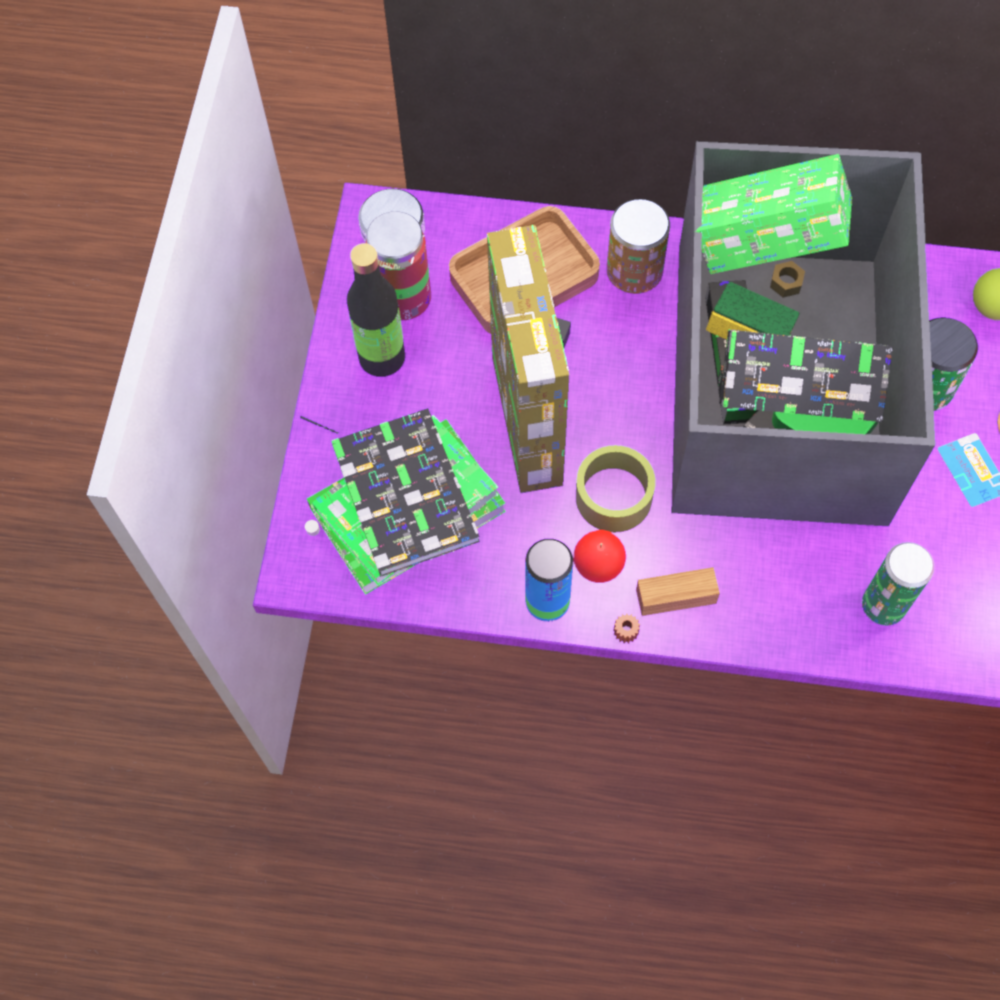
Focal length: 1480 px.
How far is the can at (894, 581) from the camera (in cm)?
163.4
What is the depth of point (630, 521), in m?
1.749
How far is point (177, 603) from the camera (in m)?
1.761
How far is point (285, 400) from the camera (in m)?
2.206
